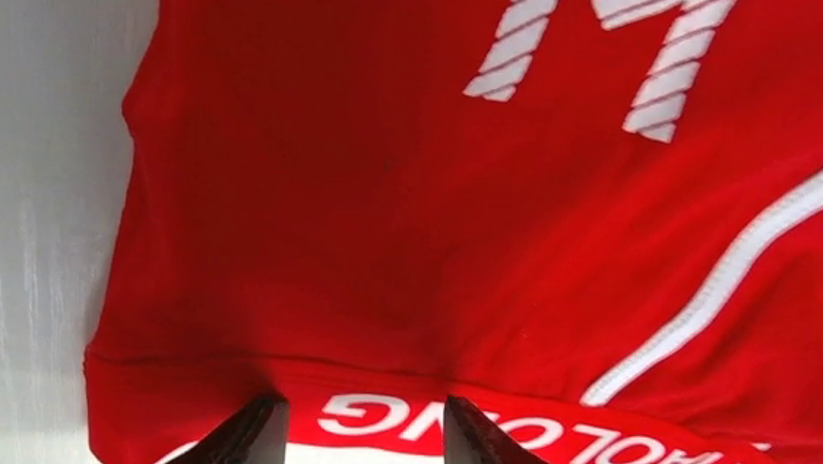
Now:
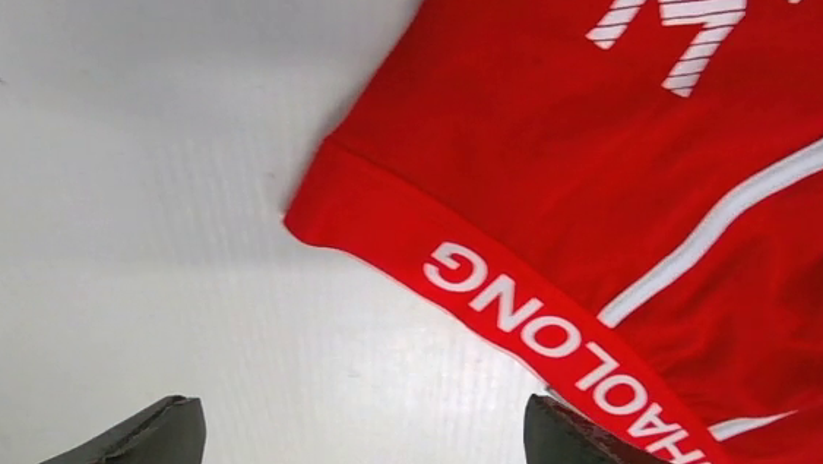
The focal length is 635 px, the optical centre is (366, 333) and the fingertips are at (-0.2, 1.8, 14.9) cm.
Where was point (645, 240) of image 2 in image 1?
[633, 315]
